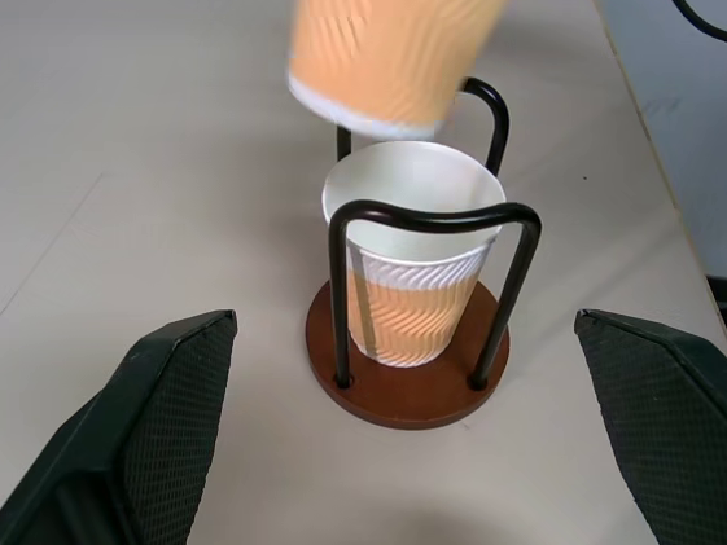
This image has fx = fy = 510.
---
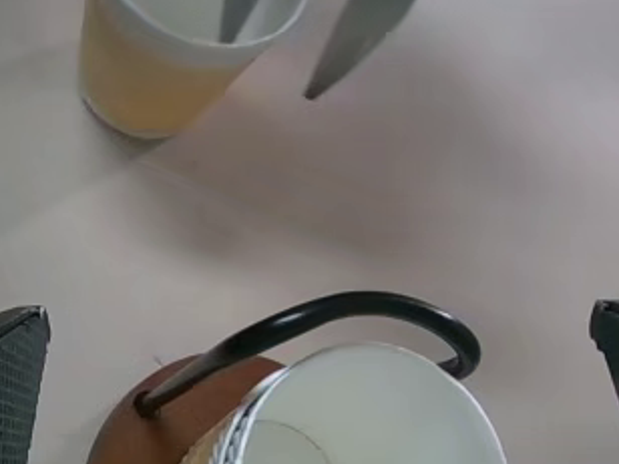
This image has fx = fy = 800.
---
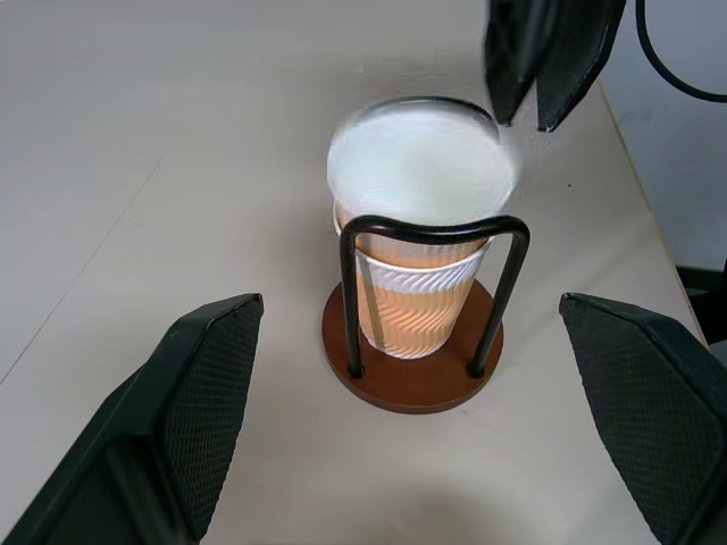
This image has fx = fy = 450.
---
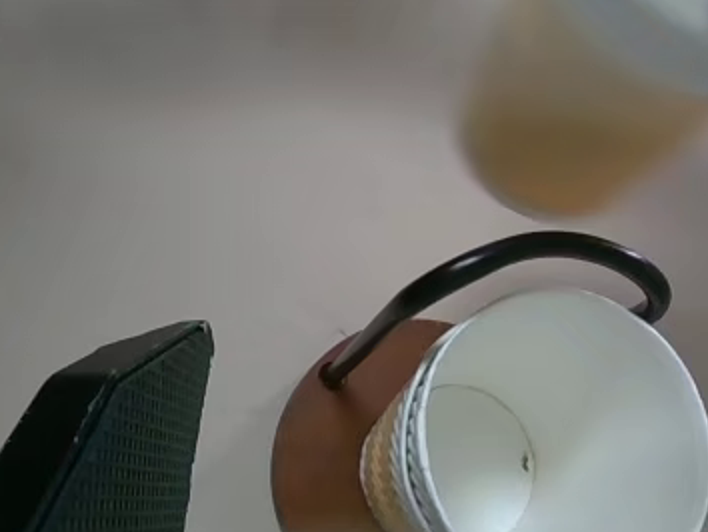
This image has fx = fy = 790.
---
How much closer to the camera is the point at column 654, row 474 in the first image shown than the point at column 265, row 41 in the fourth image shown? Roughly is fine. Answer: 9 inches
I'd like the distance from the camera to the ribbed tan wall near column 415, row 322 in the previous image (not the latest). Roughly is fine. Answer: 8 inches
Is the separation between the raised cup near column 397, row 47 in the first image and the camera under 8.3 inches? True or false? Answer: true
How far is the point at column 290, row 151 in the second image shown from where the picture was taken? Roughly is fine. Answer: 13 inches
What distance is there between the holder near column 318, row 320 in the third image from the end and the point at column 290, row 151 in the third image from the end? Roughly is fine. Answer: 6 inches
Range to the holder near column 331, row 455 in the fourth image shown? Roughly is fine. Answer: 10 inches
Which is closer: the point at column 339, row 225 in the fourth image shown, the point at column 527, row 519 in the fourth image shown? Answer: the point at column 527, row 519 in the fourth image shown
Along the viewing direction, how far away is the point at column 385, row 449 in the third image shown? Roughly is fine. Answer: 9 inches
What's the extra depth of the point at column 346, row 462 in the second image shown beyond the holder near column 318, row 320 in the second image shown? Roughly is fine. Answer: 3 inches
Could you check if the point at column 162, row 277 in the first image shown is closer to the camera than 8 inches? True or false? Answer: false
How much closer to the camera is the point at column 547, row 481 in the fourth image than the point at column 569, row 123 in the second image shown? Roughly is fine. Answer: 6 inches
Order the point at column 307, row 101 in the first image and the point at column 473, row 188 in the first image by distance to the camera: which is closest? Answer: the point at column 307, row 101 in the first image
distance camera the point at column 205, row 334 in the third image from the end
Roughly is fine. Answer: 12 inches
